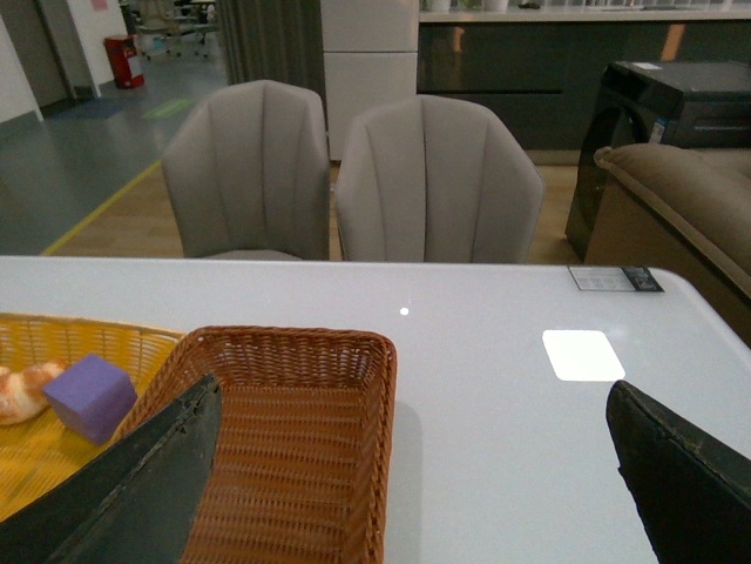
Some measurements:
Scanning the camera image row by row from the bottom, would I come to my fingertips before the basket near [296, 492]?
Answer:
no
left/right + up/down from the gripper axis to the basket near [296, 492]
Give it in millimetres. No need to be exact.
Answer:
left 82 mm, then down 310 mm
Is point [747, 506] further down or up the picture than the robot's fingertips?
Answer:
down
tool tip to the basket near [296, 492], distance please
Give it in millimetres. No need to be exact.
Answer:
379 mm
